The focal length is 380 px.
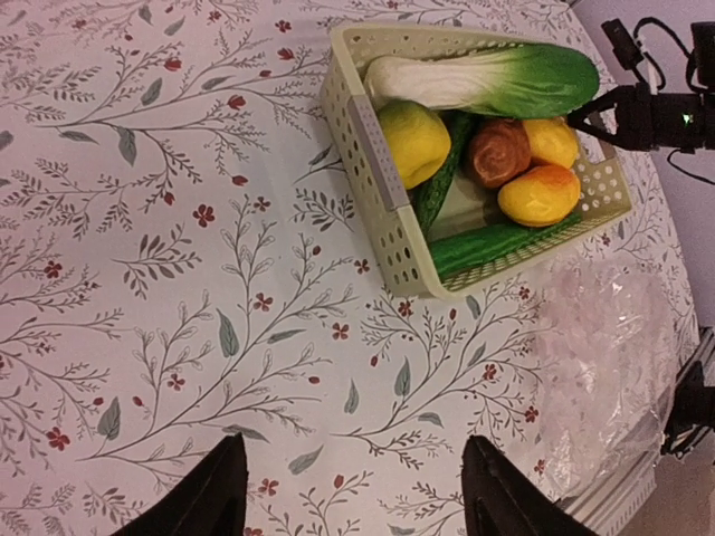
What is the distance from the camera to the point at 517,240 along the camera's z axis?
0.303 metres

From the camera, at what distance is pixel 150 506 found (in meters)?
0.213

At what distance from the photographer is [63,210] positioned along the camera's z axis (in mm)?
233

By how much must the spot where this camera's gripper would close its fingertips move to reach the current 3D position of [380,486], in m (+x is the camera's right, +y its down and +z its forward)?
(0.021, 0.128, 0.177)

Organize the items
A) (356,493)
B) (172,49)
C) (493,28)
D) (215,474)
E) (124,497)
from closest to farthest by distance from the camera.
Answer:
(215,474) → (124,497) → (356,493) → (172,49) → (493,28)

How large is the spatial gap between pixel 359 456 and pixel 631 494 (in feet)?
1.411

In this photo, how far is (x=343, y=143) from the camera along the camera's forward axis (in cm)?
29.6

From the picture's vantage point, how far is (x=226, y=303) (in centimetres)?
26.4

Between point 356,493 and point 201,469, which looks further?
point 356,493

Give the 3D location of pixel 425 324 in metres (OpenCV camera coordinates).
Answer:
(0.059, 0.051, 0.311)

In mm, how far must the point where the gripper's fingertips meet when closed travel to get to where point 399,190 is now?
164

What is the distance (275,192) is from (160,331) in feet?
0.449

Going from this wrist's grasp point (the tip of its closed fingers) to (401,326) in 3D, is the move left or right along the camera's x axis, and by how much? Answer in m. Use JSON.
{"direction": "right", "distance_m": 0.038}

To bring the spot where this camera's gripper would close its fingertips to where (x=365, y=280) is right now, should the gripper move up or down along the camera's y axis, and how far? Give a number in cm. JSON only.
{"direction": "up", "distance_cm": 3.8}

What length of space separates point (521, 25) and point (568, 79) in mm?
274

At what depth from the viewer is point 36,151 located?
0.230m

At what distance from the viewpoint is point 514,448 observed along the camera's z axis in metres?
0.317

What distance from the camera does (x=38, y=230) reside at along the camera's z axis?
0.223 m

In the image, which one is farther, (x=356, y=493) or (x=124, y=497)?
(x=356, y=493)

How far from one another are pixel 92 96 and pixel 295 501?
37.2cm

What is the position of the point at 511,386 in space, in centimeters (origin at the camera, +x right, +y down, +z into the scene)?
(14.9, 11.8, 32.8)

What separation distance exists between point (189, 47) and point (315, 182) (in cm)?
18.0

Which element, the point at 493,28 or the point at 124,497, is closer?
the point at 124,497

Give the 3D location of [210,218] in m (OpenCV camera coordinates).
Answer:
(-0.108, -0.034, 0.271)

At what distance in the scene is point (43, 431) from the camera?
0.197 metres

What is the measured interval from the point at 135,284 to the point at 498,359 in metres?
0.312

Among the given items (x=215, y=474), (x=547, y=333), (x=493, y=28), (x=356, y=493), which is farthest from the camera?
(x=493, y=28)
